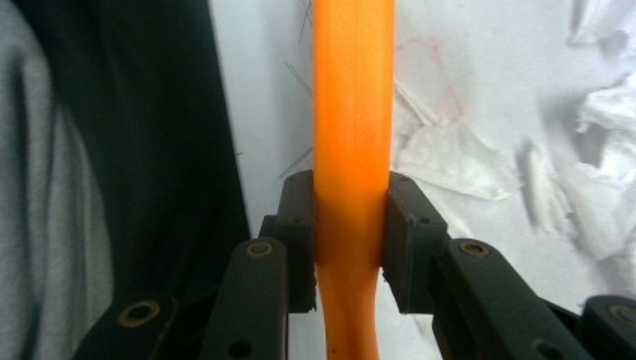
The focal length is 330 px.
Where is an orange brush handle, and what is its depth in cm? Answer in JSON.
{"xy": [354, 21], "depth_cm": 8.2}
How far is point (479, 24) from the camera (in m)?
0.161
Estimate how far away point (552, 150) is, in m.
0.158
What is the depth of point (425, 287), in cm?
7.8
